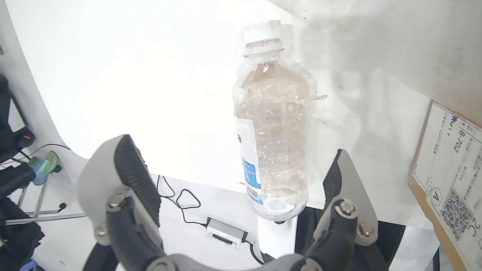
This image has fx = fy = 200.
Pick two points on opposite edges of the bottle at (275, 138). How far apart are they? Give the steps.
Real size ≈ 19.0 cm
Edge pixels: (264, 22), (283, 220)
Size in the image = √((283 - 264)² + (220 - 22)²) = 199 px
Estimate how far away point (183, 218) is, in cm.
140.8
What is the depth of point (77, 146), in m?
0.349
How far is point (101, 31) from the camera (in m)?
0.225
